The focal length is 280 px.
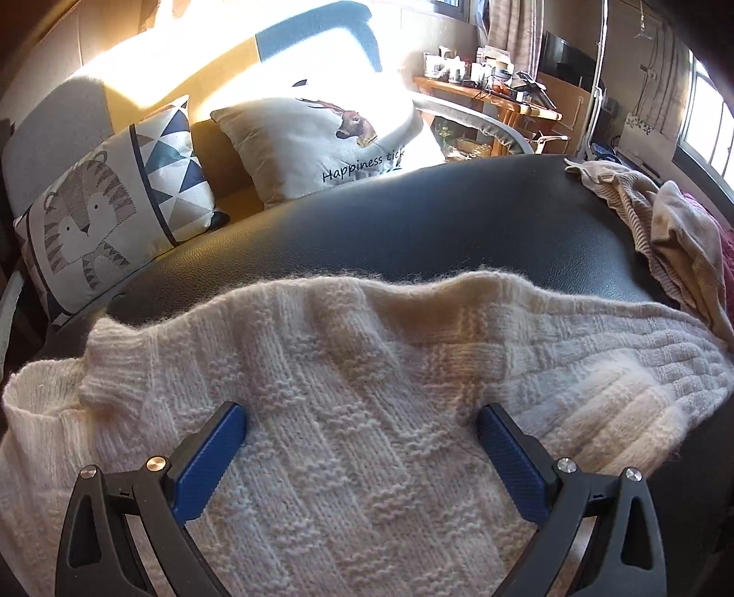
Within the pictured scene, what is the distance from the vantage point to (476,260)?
7.07 inches

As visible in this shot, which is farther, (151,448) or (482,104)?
(482,104)

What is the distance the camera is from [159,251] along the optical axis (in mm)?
463

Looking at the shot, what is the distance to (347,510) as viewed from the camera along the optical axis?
85 mm

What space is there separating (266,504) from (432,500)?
0.200 ft

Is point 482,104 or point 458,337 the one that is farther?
point 482,104

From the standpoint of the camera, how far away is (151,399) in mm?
100

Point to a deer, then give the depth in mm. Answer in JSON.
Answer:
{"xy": [355, 126], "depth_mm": 516}

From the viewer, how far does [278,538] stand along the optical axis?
7.6 centimetres

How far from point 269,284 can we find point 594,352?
0.186m

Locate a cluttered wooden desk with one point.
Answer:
[496, 87]

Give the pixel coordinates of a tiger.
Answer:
(110, 216)

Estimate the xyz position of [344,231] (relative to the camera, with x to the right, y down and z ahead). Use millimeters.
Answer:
(-12, -65, 197)

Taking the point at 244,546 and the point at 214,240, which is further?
the point at 214,240

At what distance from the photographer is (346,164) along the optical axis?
1.763 feet

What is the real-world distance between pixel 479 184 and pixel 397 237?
0.459 ft

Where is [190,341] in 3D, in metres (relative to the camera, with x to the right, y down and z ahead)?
(-0.080, 0.009, 0.115)

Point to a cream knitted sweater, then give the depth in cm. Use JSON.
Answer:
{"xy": [349, 395], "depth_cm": 11.1}

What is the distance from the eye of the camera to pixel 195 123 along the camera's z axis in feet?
1.416

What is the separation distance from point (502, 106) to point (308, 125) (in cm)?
74.4

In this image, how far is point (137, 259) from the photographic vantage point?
436mm
